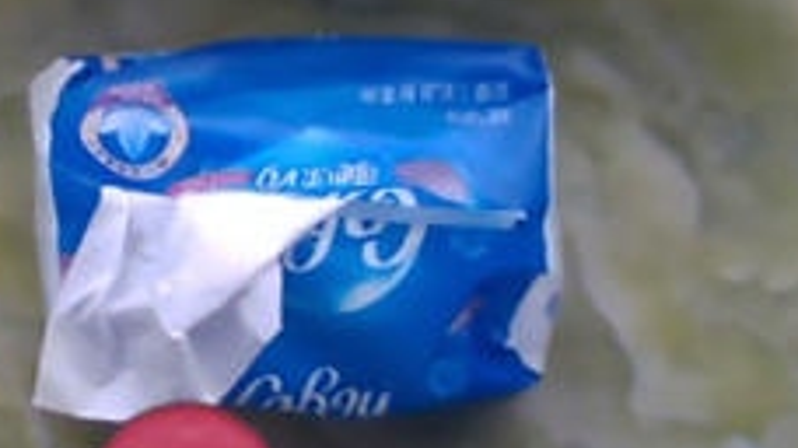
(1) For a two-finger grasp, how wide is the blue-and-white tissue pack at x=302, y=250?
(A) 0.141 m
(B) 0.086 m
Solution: A
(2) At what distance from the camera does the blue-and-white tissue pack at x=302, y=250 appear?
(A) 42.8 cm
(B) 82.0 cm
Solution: A
